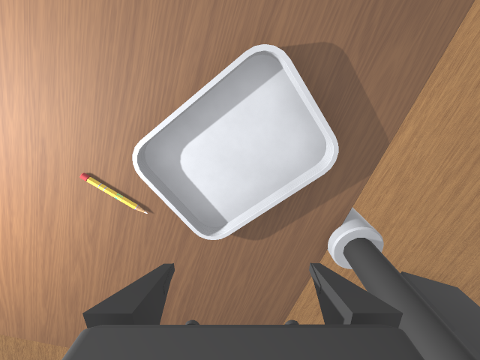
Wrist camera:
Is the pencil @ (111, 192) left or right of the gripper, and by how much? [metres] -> left: 0.207m
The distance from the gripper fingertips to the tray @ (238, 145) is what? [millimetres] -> 225mm
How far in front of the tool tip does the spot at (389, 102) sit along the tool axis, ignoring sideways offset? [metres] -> 0.228m
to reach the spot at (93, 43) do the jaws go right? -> no
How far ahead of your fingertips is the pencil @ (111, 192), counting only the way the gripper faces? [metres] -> 0.217m
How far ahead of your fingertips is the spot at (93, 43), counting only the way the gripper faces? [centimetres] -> 22.0cm
